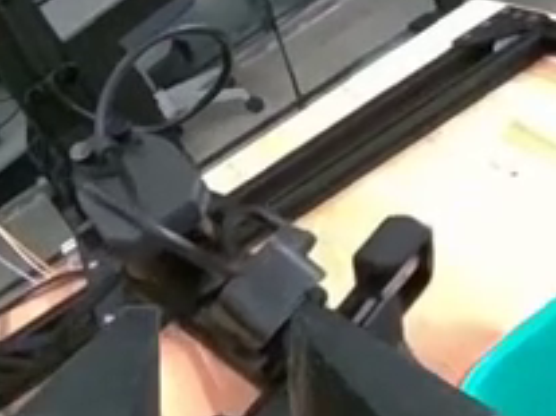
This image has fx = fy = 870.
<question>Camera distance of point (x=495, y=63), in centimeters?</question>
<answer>73.5</answer>
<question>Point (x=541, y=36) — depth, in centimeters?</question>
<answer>73.6</answer>
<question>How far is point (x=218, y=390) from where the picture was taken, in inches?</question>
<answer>23.2</answer>
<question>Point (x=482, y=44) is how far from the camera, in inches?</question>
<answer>30.2</answer>
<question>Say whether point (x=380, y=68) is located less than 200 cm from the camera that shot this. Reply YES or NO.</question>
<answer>YES</answer>
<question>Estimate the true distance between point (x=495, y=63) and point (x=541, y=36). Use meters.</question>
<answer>0.042</answer>
